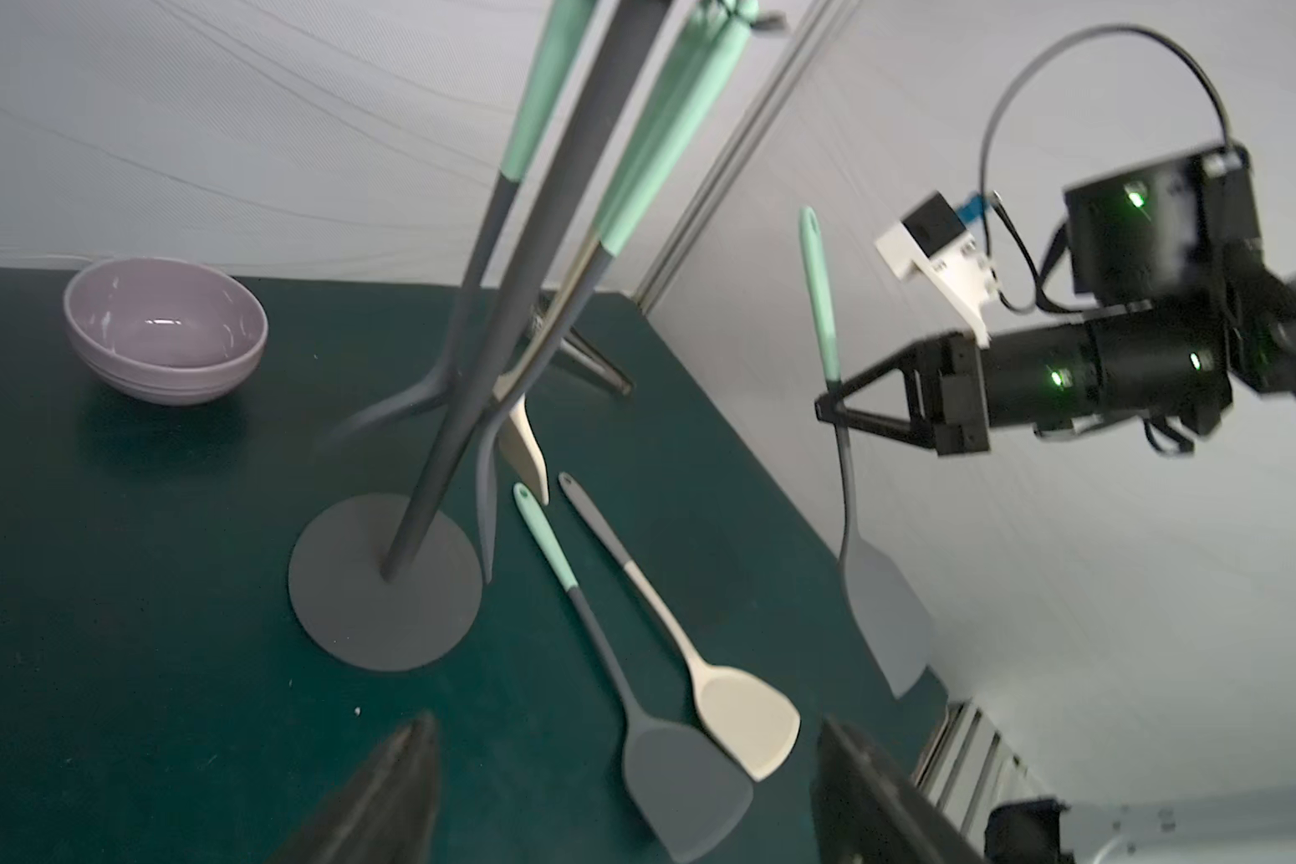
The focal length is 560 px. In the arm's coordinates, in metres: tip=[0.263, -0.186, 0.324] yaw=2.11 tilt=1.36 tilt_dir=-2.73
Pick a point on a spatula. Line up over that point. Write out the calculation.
Spatula: pixel (688, 786)
Spot straight below the gripper: below the picture
Offset right in the picture ≈ 0.215 m
Offset up in the picture ≈ 0.120 m
Picture right, in the arm's axes = (cos(yaw), sin(yaw)) = (cos(2.11), sin(2.11)) = (-0.513, 0.858)
Picture up, in the arm's axes = (-sin(yaw), cos(yaw)) = (-0.858, -0.513)
Move = offset right · picture right + offset up · picture up = 0.215 · (-0.513, 0.858) + 0.120 · (-0.858, -0.513) = (-0.213, 0.123) m
Goal = tip + move = (0.263, -0.186) + (-0.213, 0.123) = (0.050, -0.063) m
Distance to move = √((-0.213)² + 0.123²) = 0.246 m
Lined up before moving (within 0.02 m)? 0.246 ≥ 0.02, so no
